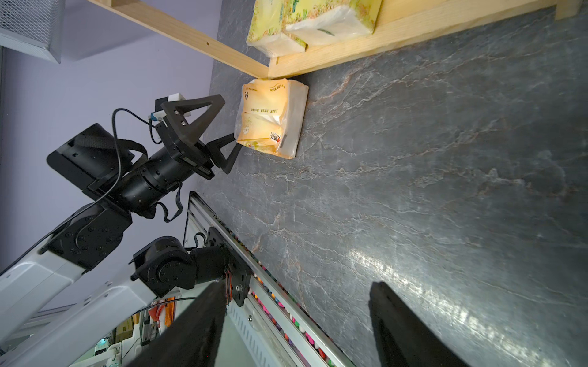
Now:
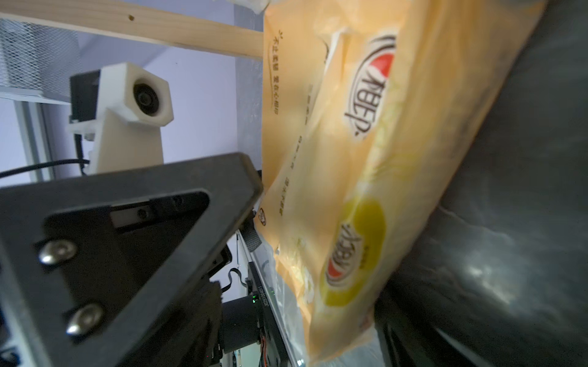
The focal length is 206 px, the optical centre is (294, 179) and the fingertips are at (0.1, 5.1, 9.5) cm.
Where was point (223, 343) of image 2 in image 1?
[198, 273]
